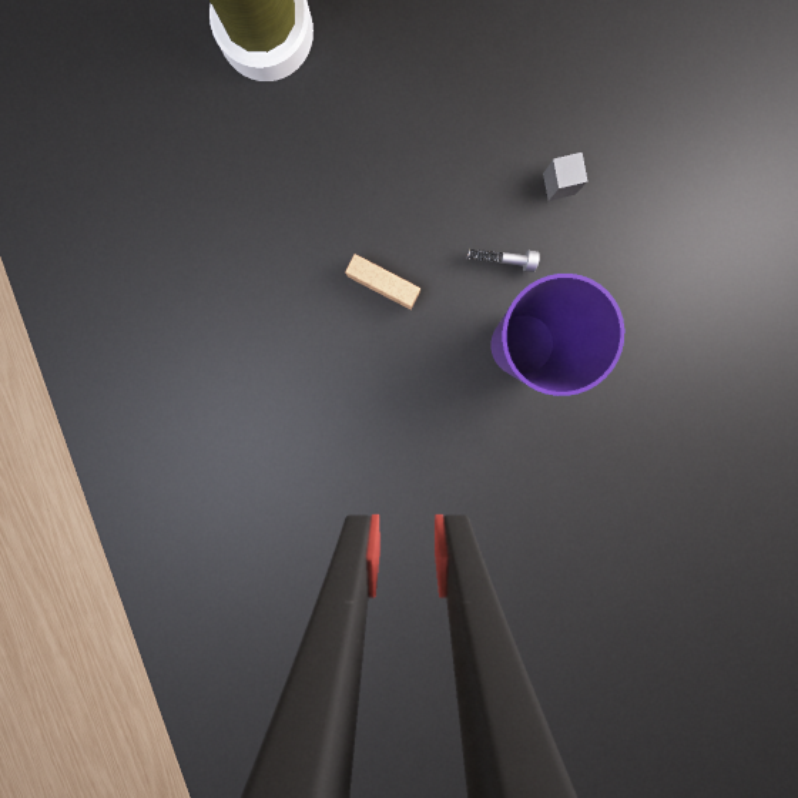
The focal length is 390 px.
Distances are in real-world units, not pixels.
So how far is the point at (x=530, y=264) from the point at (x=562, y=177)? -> 7.8 cm
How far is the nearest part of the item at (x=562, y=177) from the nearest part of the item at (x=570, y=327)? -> 10.3 cm
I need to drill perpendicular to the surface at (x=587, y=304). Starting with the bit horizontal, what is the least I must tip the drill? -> 8°
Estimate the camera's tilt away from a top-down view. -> 4°
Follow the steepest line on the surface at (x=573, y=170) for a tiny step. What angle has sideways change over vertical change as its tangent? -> 90°
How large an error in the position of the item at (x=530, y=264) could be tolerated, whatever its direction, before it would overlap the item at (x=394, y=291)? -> 5.4 cm
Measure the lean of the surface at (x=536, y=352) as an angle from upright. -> 90°
